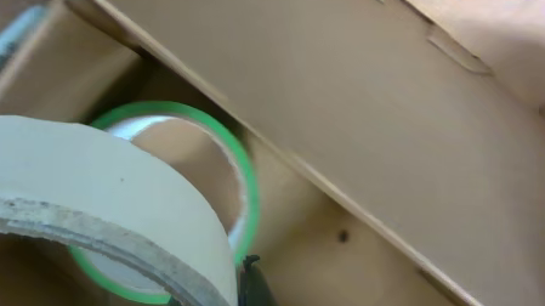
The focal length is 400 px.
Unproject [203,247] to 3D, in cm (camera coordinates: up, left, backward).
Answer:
(-1.8, 1.3, -7.5)

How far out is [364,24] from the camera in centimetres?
18.2

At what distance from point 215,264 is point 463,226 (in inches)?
3.85

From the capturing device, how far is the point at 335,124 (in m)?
0.134

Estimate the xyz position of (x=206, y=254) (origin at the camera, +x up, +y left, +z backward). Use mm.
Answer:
(-19, 13, -75)

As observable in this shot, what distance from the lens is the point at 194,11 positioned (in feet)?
0.419

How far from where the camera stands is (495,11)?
19.7 cm

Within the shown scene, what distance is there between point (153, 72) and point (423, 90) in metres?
0.135

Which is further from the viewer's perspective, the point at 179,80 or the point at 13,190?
the point at 179,80

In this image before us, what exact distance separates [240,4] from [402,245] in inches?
3.85

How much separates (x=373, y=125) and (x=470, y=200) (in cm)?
4.4

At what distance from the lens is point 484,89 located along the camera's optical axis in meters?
0.207

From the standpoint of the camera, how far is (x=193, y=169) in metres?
0.214

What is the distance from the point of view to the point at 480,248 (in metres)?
0.138

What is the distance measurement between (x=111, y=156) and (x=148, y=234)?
0.019m

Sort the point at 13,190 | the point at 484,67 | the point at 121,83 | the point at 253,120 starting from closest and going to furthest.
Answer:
the point at 13,190 → the point at 253,120 → the point at 121,83 → the point at 484,67

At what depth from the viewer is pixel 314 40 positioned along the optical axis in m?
0.155

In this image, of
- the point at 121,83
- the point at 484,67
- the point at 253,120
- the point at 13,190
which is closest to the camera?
the point at 13,190

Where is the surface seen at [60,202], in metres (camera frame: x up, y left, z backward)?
(-0.008, 0.033, -0.057)

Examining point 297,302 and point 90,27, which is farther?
point 297,302

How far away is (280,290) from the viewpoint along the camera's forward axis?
22.5 centimetres

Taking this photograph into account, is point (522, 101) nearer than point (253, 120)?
No
